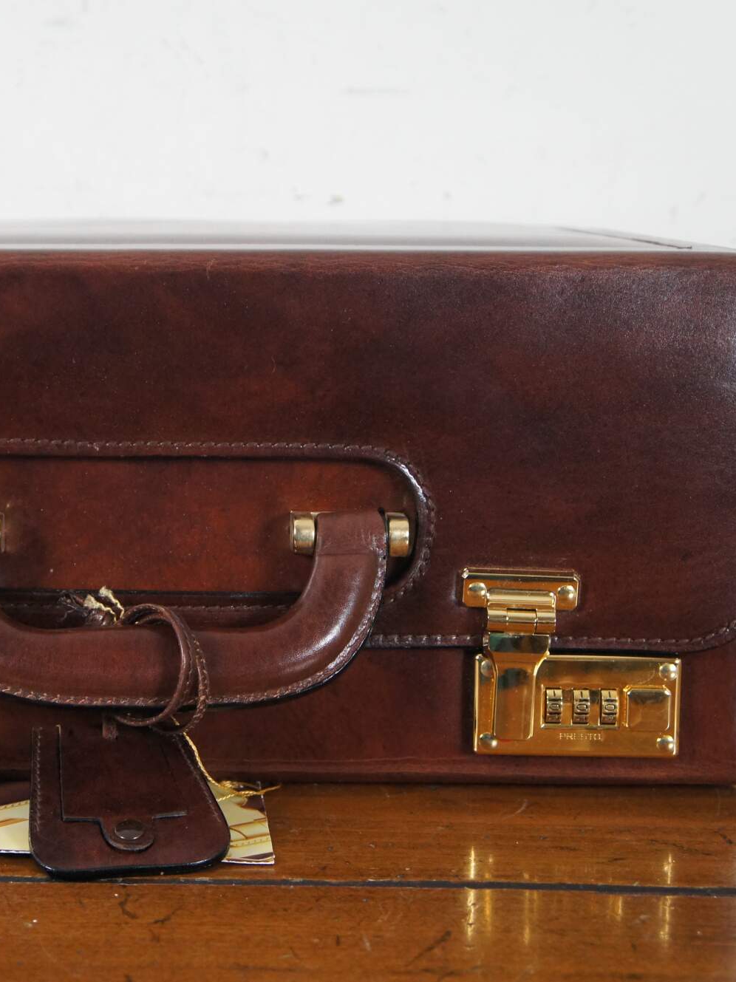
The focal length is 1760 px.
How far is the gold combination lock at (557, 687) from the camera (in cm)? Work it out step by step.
Edge pixels: (474, 665), (681, 665)
Real size ≈ 7.4 cm
Apparent size = 681 - 474 = 207 px
Distance from the camera = focal length × real size / apparent size = 1760 × 7.4 / 207 = 62.9 cm
